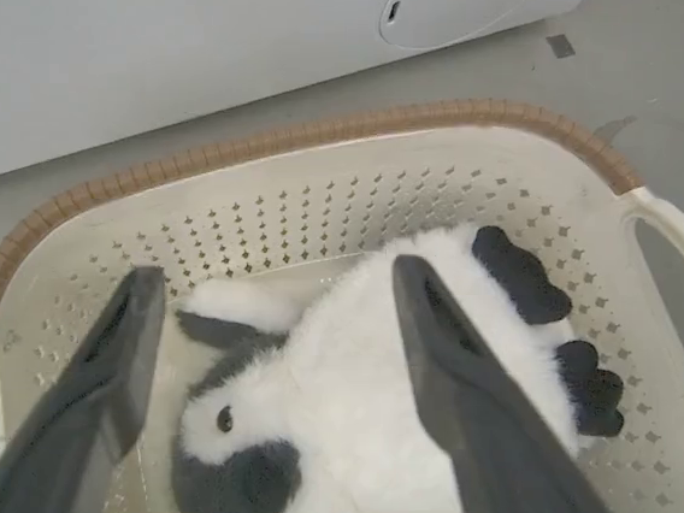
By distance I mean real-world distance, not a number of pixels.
Quick check: how far is the spot at pixel (341, 121) from the spot at pixel (125, 231)? -> Around 116mm.
how much farther is the spot at pixel (170, 423) compared to the spot at pixel (668, 355) -> Roughly 90mm farther from the camera.
Tell me how far it is between the spot at pixel (670, 190) and the spot at pixel (305, 196). -> Looks like 292mm.
Could you tell me how far apart the spot at pixel (668, 355) and the spot at pixel (401, 177) really are? -> Roughly 142mm in a straight line.
Give the depth of the spot at pixel (305, 196) relative to the camera. -> It's 304mm away.
Which is closer to the camera if you compare the spot at pixel (670, 190) and the spot at pixel (401, 177)? -> the spot at pixel (401, 177)
How far does the spot at pixel (125, 231) lie from the point of view of this shot? -> Roughly 275mm.
